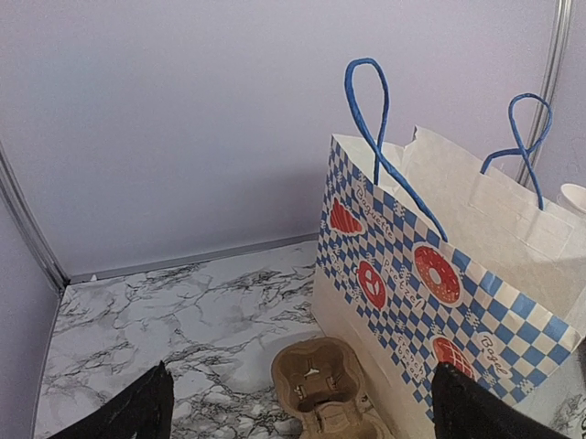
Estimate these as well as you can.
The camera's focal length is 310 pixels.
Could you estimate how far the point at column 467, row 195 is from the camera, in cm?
About 29.9 centimeters.
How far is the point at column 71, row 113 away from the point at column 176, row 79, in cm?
Roughly 18.2 centimeters in a straight line.
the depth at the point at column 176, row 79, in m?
Somewhere near 0.404 meters.
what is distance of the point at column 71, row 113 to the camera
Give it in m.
0.376 meters.
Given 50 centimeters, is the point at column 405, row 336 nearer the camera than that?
yes
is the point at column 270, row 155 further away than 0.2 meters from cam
yes
